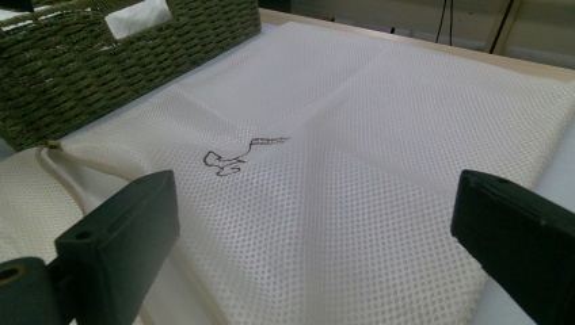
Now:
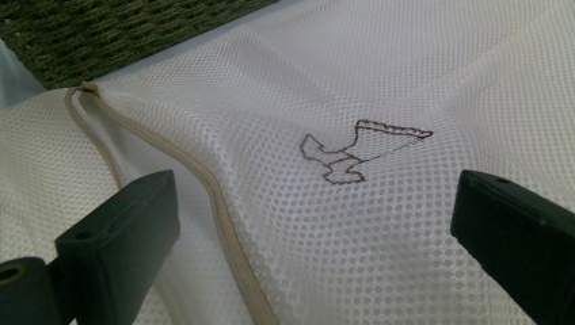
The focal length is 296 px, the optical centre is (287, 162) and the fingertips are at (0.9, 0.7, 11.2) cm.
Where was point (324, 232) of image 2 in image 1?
[216, 204]
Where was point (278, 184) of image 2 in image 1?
[188, 183]
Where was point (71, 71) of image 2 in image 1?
[37, 135]
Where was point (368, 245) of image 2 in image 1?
[240, 206]
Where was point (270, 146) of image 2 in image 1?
[182, 161]
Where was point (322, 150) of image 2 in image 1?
[219, 160]
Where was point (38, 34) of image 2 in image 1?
[11, 111]
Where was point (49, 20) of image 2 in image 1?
[19, 101]
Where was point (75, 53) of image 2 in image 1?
[40, 122]
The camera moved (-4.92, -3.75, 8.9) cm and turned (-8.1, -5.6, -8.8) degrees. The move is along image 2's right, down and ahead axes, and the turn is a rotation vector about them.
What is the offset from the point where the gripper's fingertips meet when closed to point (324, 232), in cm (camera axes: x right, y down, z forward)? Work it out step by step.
Same point in image 1: (216, 204)
Lens distortion: small
Corrected for the turn = (216, 204) rotated by (8.1, 5.6, 8.8) degrees = (244, 153)
Parallax in x = 244 - 324 = -80 px
Pixels from centre = 244 - 287 = -43 px
Depth = (focal length × move right - pixels from centre × move ahead) / parallax = (296 × (-4.92) - (-43) × 8.9) / (-80) = (-1456.32 - (-382.7)) / (-80) = -1073.62 / (-80) = 13.4 cm
Right of the camera = (x - centre x) × depth / focal length = (324 - 287) × 13.4 / 296 = 1.7 cm
Down from the camera = (y - centre y) × depth / focal length = (232 - 162) × 13.4 / 296 = 3.2 cm
Offset = (right, down, depth) - fingertips = (1.7, 3.2, 13.4) - (0.9, 0.7, 11.2) = (0.8, 2.5, 2.2) cm
If I closed now, would that point be between the fingertips? no
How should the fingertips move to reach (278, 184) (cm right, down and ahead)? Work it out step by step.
Same point in image 1: (188, 183)
Lens distortion: small
Corrected for the turn = (188, 183) rotated by (8.1, 5.6, 8.8) degrees = (220, 128)
Parallax in x = 220 - 278 = -58 px
Pixels from centre = 220 - 287 = -67 px
Depth = (focal length × move right - pixels from centre × move ahead) / parallax = (296 × (-4.92) - (-67) × 8.9) / (-58) = (-1456.32 - (-596.3)) / (-58) = -860.02 / (-58) = 14.8 cm
Right of the camera = (x - centre x) × depth / focal length = (278 - 287) × 14.8 / 296 = -0.5 cm
Down from the camera = (y - centre y) × depth / focal length = (184 - 162) × 14.8 / 296 = 1.1 cm
Offset = (right, down, depth) - fingertips = (-0.5, 1.1, 14.8) - (0.9, 0.7, 11.2) = (-1.4, 0.4, 3.6) cm
If I closed now, would that point be between the fingertips? no
